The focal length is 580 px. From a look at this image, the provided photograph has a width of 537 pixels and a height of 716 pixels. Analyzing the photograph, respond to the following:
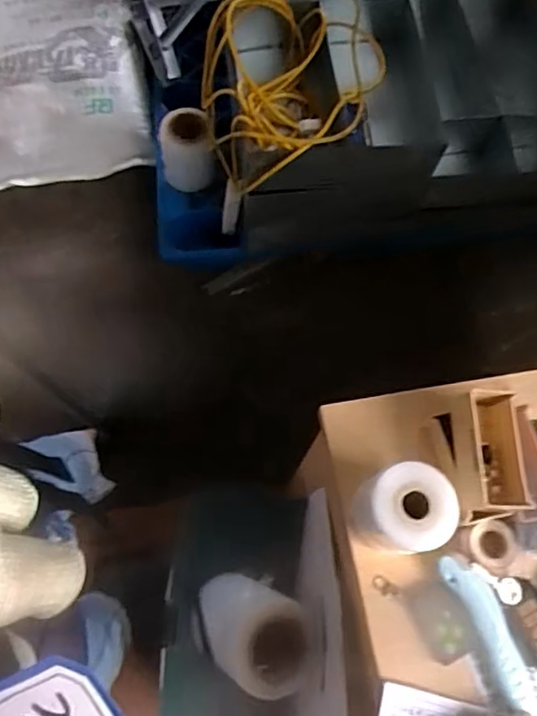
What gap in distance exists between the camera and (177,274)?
4.698 ft

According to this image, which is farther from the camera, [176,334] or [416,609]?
[176,334]

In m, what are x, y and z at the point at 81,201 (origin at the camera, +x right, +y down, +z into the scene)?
(-0.481, -0.404, 1.452)

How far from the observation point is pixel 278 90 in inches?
44.83

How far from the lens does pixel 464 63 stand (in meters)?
1.316

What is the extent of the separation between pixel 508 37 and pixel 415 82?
223 mm

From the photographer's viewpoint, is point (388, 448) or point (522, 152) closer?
point (388, 448)

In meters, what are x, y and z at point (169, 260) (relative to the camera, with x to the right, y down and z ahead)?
(-0.243, -0.239, 1.396)

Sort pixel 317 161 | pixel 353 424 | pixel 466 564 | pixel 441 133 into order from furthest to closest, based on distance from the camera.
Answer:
pixel 441 133 > pixel 317 161 > pixel 353 424 > pixel 466 564

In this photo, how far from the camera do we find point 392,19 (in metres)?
1.178

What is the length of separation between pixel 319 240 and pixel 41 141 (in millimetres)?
750

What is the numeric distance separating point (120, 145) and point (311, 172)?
608 mm

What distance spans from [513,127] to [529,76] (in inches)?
5.76

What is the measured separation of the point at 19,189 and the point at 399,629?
53.34 inches

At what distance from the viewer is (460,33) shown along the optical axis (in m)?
1.304

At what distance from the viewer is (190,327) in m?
1.501

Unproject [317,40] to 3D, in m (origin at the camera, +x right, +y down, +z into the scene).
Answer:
(0.096, -0.620, 1.094)

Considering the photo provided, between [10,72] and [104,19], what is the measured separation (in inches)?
11.04

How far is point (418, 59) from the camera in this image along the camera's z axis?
4.323 feet

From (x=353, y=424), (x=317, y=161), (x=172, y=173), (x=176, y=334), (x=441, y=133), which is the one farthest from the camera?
(x=176, y=334)

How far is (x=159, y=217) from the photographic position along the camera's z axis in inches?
54.18

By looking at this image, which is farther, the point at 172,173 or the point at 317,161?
the point at 172,173

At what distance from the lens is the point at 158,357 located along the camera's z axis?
153.9cm
